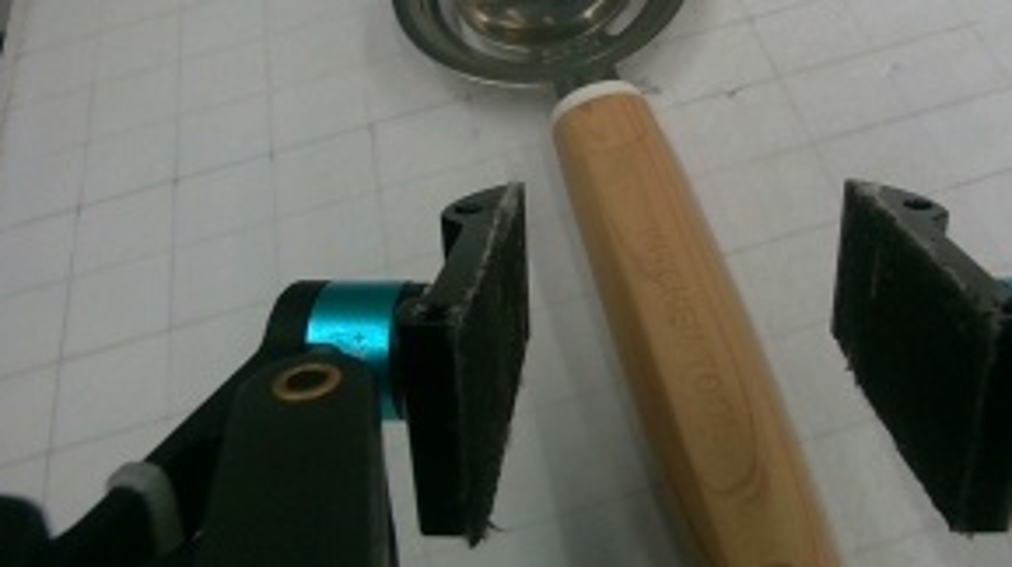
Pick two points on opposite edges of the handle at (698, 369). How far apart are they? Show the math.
True span ~ 2.2 cm
Opposite edges: (634, 395), (758, 347)
Span in the image = sqrt((758 - 634)**2 + (395 - 347)**2) = 133 px
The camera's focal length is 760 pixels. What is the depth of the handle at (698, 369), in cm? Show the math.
Depth = focal length * true span / span in the image = 760 * 2.2 / 133 = 12.6 cm
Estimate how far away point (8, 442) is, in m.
0.151
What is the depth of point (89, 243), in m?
0.174
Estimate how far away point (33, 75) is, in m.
0.203
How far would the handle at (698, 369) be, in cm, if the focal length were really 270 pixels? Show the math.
Depth = focal length * true span / span in the image = 270 * 2.2 / 133 = 4.5 cm
